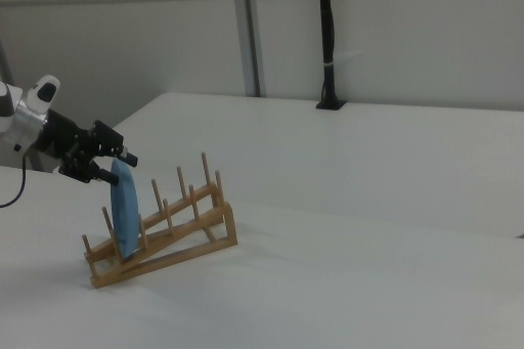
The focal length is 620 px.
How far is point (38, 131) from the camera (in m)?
1.035
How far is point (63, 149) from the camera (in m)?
1.069
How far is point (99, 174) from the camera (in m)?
1.161
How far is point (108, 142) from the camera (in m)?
1.085
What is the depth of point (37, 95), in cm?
102.9
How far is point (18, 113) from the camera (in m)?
1.014
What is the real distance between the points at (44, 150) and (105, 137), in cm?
10.8
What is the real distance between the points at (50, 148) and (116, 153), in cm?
11.2
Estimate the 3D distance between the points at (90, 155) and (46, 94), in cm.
12.8
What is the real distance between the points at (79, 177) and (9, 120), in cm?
23.2
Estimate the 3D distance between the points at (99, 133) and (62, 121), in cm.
6.7
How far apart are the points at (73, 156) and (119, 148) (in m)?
0.087
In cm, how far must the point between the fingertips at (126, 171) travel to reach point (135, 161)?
3.7
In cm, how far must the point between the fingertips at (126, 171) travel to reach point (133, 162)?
3.9
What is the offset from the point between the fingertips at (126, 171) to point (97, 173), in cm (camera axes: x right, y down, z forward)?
-5.3, 0.4, -0.3
